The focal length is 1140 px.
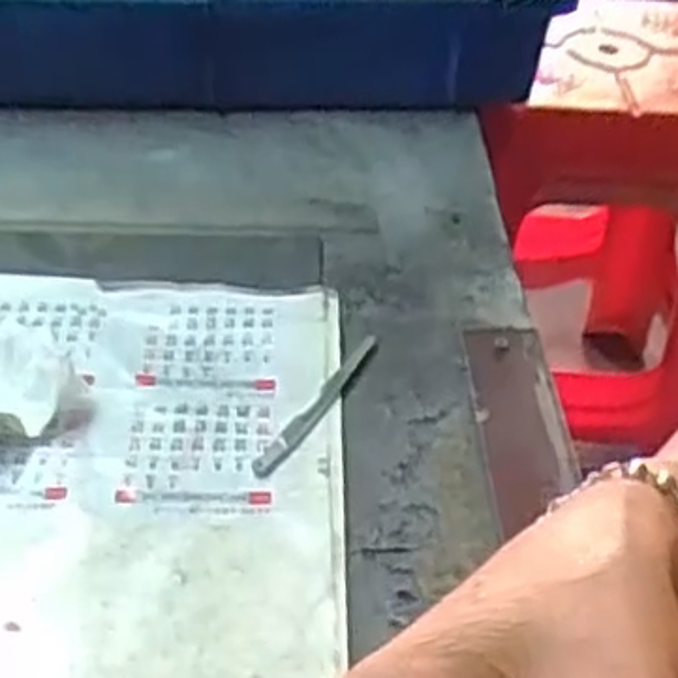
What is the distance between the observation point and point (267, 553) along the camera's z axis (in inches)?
16.83

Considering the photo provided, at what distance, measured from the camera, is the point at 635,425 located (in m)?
1.291

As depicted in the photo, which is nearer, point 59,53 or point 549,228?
point 59,53

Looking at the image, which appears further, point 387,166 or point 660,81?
point 660,81

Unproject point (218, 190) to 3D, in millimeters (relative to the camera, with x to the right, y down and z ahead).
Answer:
(-68, -83, 645)

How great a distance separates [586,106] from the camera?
1155mm

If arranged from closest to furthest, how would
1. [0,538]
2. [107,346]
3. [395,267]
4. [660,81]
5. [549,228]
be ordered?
1. [0,538]
2. [107,346]
3. [395,267]
4. [660,81]
5. [549,228]

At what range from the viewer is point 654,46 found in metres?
1.227

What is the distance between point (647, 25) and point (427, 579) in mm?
941

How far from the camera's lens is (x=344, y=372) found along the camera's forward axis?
507 mm

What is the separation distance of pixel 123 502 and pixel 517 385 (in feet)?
0.597

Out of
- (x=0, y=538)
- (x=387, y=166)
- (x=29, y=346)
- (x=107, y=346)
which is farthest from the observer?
(x=387, y=166)

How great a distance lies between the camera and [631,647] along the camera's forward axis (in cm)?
21.4

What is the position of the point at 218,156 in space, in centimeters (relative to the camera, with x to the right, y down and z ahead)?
(-7.3, -10.9, 69.0)

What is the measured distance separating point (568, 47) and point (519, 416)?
731 millimetres

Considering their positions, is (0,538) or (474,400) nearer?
(0,538)

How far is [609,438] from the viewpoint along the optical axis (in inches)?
52.06

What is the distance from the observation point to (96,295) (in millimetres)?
558

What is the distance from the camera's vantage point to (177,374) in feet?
1.678

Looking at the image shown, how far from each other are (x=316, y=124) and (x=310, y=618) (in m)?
0.381

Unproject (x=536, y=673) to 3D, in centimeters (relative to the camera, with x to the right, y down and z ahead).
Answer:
(3.7, 6.3, 21.3)

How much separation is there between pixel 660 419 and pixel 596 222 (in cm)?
31.5

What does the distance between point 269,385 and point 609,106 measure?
768mm
